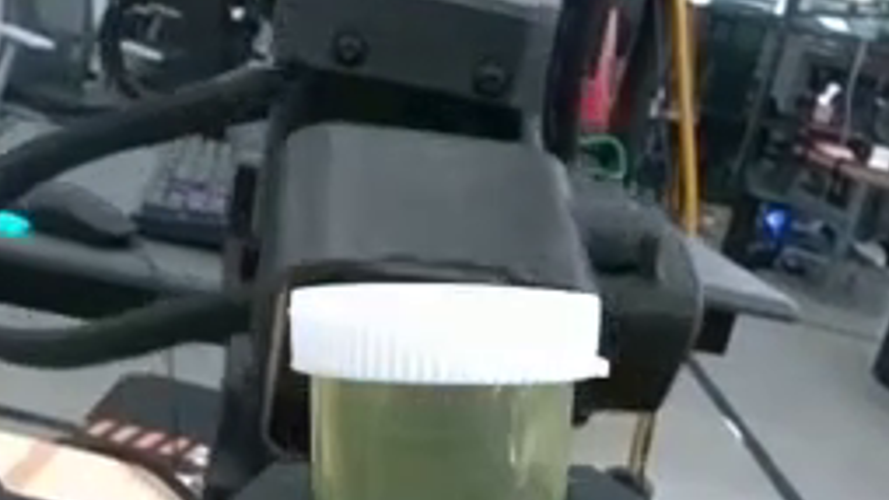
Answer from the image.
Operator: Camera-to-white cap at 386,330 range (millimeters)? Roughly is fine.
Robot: The depth is 88 millimeters.
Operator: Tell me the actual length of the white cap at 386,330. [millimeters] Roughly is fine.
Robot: 25 millimeters end to end.
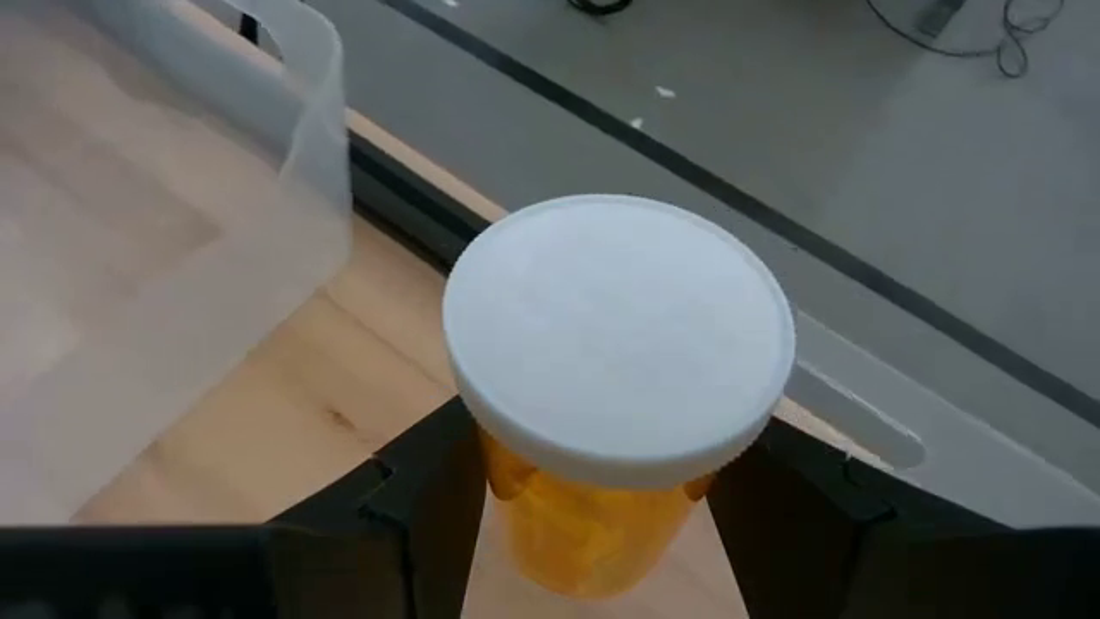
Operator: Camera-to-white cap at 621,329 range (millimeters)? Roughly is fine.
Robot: The depth is 69 millimeters.
